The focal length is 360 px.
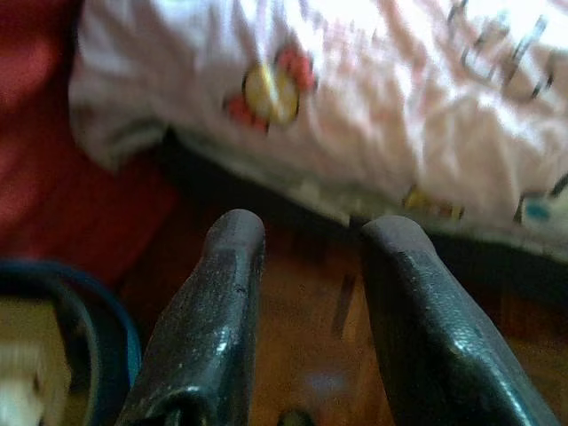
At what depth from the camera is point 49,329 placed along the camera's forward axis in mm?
506

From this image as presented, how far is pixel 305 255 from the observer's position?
2.613ft

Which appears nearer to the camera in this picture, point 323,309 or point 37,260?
point 37,260

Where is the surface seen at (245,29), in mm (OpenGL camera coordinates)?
(-45, 202, -393)

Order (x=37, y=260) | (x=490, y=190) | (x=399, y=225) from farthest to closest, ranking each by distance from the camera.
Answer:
(x=37, y=260) → (x=490, y=190) → (x=399, y=225)

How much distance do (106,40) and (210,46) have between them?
13.0cm

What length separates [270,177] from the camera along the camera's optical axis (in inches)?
21.98

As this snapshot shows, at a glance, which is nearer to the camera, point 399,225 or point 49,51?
point 399,225

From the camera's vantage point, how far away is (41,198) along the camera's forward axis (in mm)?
481

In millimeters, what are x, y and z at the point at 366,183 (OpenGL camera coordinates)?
(101, 37, -453)

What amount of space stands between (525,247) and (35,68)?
67.2 centimetres

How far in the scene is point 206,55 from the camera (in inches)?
15.65

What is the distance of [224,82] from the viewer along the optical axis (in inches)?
16.00

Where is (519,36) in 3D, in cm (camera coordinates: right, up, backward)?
(24.1, 18.1, -36.5)

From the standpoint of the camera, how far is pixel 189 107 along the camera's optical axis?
43.8 centimetres

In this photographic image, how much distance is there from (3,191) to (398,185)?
0.474 metres

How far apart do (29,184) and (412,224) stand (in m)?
0.517

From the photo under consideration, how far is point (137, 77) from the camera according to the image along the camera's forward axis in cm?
42.7

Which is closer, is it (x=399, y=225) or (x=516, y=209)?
(x=399, y=225)

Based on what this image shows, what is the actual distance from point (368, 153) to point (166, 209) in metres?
0.560

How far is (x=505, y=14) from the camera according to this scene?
360 millimetres

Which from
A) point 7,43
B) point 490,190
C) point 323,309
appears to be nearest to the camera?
point 7,43

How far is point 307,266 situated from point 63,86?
546 mm
